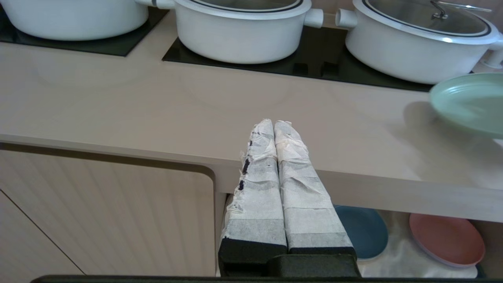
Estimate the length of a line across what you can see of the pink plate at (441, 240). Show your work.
Physical size ≈ 19.8 cm
Edges: (413, 237), (485, 245)
Size in pixels = √((485 − 413)² + (245 − 237)²) = 72 px
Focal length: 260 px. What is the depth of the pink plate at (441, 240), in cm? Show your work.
Depth = focal length × physical size / size in pixels = 260 × 19.8 / 72 = 71.5 cm
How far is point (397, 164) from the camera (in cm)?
40.3
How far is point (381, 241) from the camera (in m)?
0.745
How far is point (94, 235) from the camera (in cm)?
55.2
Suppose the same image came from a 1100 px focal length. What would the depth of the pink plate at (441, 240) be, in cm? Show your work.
Depth = focal length × physical size / size in pixels = 1100 × 19.8 / 72 = 302.5 cm
